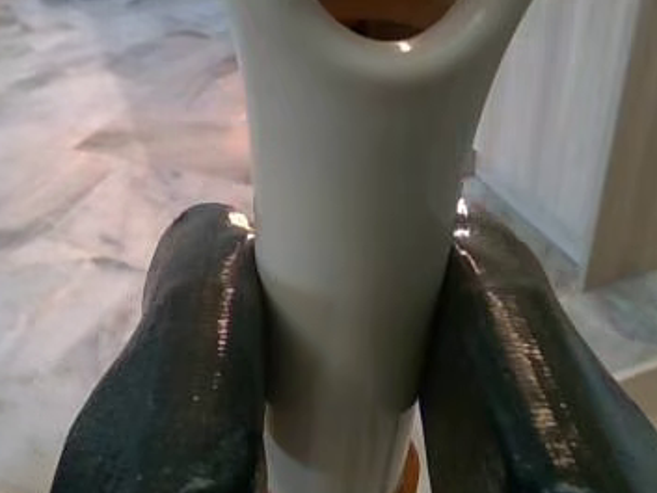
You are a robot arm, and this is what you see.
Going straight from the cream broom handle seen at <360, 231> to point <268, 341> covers 0.8 in.
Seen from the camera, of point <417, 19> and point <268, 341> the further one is point <268, 341>.
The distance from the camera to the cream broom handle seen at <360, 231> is 2.7 in.
